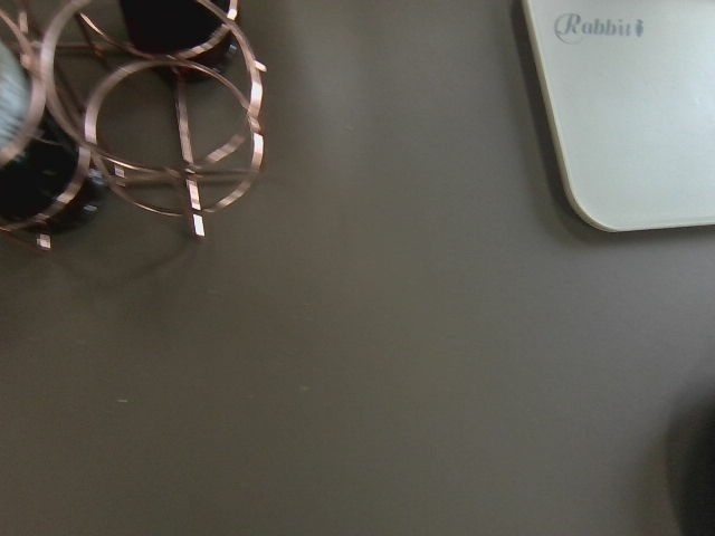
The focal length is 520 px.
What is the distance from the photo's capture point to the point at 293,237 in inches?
12.91

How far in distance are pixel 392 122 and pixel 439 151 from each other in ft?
0.126

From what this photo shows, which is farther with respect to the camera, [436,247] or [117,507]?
[436,247]

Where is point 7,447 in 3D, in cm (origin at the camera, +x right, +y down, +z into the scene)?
(-18.4, 9.3, 27.1)

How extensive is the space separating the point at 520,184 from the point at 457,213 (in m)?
0.056

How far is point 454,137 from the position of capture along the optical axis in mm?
369

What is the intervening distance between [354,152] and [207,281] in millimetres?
129

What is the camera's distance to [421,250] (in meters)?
0.347

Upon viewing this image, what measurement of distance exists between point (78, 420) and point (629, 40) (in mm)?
478

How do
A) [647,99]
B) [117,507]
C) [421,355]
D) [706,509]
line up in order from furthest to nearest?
[647,99], [706,509], [421,355], [117,507]

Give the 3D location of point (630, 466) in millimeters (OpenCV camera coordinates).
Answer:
(184, 132, 350)

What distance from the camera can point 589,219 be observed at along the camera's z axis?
37.4cm

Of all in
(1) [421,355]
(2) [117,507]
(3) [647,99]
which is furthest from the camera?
(3) [647,99]

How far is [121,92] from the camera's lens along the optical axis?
31.9 centimetres

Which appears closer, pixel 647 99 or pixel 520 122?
pixel 520 122

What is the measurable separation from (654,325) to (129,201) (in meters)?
0.366

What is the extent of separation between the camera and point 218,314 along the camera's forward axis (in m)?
0.309

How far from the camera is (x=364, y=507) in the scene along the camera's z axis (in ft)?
1.009

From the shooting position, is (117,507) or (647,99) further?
(647,99)

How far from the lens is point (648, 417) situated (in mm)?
361

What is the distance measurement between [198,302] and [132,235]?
0.055 metres

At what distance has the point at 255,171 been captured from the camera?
1.078 ft

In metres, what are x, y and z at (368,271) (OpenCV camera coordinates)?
(0.006, 0.001, 0.335)
